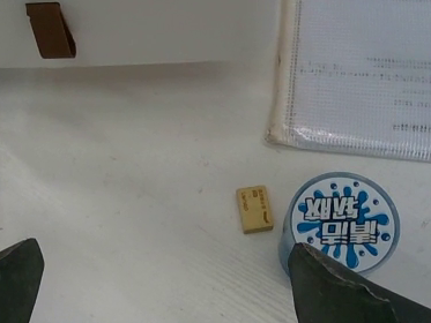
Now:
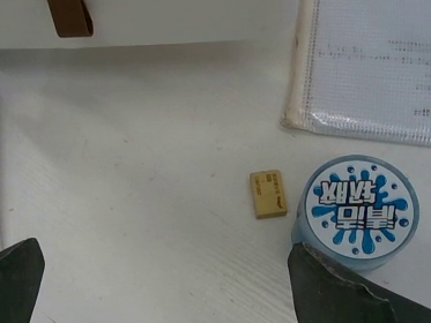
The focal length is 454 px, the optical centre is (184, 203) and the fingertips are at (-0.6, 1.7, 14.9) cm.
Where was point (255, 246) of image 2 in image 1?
[244, 260]
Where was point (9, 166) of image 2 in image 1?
out of view
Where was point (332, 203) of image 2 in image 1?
[316, 219]
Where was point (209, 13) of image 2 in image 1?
[192, 36]
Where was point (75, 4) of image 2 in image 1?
[58, 26]
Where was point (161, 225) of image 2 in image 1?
[150, 241]
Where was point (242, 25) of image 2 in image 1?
[224, 48]
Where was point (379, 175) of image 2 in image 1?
[361, 191]
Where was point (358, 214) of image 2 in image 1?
[342, 229]
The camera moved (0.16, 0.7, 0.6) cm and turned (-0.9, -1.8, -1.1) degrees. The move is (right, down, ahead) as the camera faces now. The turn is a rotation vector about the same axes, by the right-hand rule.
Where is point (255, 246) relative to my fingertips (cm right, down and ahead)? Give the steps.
Match in image 1: (244, 260)
Lens distortion: small
With the camera's turn undone = (244, 260) rotated by (0.9, 1.8, 1.1) degrees = (257, 254)
Shift in y = 254 - 246 = 8 px, too small to triangulate
Depth by eye ≈ 32.3 cm
Right of the camera = (x - centre x) × depth / focal length = (255 - 184) × 32.3 / 454 = 5.1 cm
Down from the camera = (y - centre y) × depth / focal length = (246 - 203) × 32.3 / 454 = 3.1 cm
From the fingertips = (right, down, depth) - fingertips = (5.1, 3.1, 32.3) - (-0.6, 1.7, 14.9) = (5.7, 1.4, 17.4) cm
Between the fingers? no
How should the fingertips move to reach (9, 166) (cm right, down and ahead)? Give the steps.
Match in image 1: out of view, so can't triangulate
Depth by eye ≈ 37.2 cm
Right of the camera = (x - centre x) × depth / focal length = (9 - 184) × 37.2 / 454 = -14.3 cm
Down from the camera = (y - centre y) × depth / focal length = (166 - 203) × 37.2 / 454 = -3.0 cm
From the fingertips = (right, down, depth) - fingertips = (-14.3, -3.0, 37.2) - (-0.6, 1.7, 14.9) = (-13.7, -4.7, 22.3) cm
Between the fingers? no
